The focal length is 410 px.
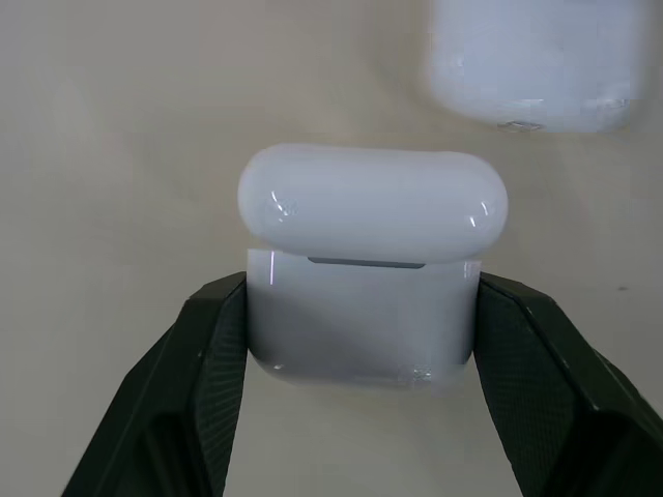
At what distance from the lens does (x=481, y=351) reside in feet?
0.287

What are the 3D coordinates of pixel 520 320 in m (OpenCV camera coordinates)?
(0.033, 0.012, 0.072)

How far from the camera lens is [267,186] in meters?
0.075

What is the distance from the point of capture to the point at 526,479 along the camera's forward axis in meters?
0.069

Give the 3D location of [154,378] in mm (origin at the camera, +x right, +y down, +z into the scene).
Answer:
(-27, 20, 62)

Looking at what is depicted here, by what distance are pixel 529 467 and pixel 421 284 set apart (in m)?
0.036

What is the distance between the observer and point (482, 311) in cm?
8.6

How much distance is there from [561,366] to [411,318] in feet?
0.093

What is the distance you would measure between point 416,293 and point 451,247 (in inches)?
0.47

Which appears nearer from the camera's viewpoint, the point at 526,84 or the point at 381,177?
the point at 381,177

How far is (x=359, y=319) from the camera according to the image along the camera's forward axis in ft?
0.271

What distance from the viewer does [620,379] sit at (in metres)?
0.062

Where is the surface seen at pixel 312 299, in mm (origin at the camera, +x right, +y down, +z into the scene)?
(-4, 10, 83)

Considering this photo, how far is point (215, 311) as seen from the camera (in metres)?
0.074

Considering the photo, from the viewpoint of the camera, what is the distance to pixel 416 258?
78 mm

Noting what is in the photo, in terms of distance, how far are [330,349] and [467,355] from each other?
0.098ft

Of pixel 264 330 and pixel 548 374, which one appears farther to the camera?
pixel 264 330

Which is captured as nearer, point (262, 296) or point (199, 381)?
point (199, 381)

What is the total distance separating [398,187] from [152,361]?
51 millimetres

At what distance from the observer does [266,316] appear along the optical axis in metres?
0.085

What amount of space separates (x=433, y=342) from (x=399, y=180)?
3.4 centimetres
